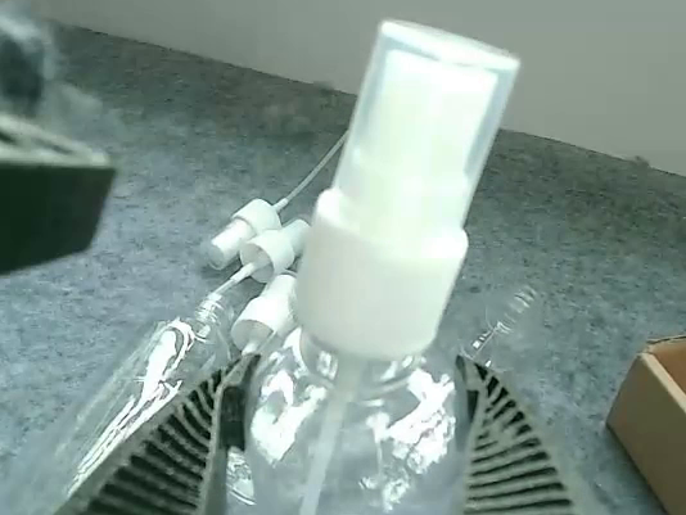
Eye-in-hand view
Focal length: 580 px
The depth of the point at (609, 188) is 37.6 centimetres.
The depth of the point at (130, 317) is 26.8 centimetres.
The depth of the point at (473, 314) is 28.3 centimetres.
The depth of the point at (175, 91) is 45.8 centimetres.
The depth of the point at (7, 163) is 8.7 centimetres.
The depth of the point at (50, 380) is 23.7 centimetres.
